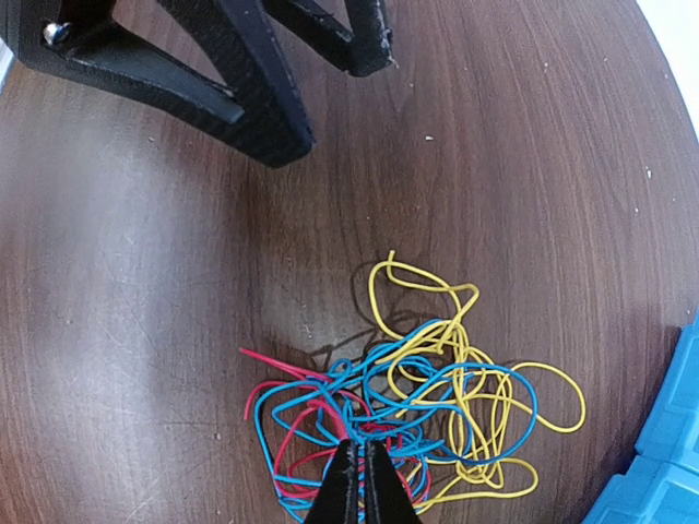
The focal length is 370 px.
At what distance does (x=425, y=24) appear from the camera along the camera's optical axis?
8.96 inches

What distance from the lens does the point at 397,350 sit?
0.527ft

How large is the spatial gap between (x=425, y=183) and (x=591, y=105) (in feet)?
0.65

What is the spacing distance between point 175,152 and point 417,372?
0.17 meters

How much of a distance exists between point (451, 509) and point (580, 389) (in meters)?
0.12

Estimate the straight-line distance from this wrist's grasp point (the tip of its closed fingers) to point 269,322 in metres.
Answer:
0.09

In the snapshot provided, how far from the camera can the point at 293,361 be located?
6.74 inches

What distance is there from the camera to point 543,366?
0.659ft

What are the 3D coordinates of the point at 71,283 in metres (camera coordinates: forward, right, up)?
(0.150, -0.144, -0.012)

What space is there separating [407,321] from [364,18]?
0.465 feet

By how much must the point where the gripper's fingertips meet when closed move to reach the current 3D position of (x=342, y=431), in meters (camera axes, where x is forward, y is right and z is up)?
(0.067, -0.007, -0.025)

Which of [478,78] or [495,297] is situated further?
[478,78]

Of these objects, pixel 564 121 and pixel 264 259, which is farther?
pixel 564 121

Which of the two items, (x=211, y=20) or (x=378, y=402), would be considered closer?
(x=211, y=20)

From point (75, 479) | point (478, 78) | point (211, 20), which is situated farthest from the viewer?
point (478, 78)

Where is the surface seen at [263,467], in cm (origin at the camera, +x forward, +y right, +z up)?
(15.8, -4.5, -10.2)

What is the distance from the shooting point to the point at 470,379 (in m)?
0.19

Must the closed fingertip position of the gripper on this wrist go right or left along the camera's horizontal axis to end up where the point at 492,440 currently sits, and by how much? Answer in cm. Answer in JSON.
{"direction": "right", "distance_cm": 7.5}

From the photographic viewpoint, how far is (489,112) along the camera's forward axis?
225 mm

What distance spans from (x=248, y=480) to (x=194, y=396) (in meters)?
0.05

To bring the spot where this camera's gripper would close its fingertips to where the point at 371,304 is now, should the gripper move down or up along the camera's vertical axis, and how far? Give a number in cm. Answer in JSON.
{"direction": "up", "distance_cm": 3.2}

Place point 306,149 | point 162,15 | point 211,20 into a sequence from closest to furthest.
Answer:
point 211,20 < point 306,149 < point 162,15

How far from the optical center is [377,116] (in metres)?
0.20

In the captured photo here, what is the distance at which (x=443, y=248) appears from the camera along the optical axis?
19.9 cm

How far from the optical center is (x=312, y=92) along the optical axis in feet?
0.65

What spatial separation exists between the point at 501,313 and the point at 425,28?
0.20 meters

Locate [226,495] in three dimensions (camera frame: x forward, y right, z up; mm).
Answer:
(151, -64, -117)
